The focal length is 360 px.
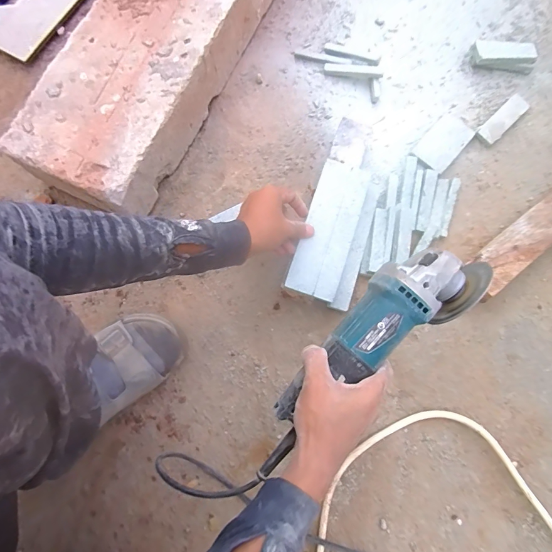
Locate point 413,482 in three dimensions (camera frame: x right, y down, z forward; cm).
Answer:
(18.1, 27.1, 46.9)

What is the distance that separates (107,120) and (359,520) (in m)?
0.632

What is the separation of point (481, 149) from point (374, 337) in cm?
41.9

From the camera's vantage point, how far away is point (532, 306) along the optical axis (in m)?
0.519

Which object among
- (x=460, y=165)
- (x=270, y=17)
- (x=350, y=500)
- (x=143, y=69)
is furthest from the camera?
(x=270, y=17)

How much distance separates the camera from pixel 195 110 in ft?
1.845

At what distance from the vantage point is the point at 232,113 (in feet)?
1.996

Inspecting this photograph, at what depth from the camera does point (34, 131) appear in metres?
0.496

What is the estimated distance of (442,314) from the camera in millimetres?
380

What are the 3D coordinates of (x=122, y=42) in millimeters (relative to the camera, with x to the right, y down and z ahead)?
(-227, -344, 526)

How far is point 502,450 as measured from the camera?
46.8 centimetres

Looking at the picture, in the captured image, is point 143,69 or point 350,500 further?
point 143,69

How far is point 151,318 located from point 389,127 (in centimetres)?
48.4

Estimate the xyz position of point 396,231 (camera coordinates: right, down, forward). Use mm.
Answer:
(177, -65, 527)

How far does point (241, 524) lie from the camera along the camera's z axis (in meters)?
0.298

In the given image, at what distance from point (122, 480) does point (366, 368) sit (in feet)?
1.225

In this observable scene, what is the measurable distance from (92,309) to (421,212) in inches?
20.35

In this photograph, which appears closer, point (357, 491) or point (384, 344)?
point (384, 344)

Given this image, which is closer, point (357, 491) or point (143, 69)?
point (357, 491)

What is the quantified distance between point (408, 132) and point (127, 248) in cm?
48.9

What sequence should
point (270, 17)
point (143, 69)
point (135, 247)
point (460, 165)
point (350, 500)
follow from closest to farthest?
point (135, 247) < point (350, 500) < point (143, 69) < point (460, 165) < point (270, 17)

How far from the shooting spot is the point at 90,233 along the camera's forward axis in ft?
1.048

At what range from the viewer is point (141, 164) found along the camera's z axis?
0.485m
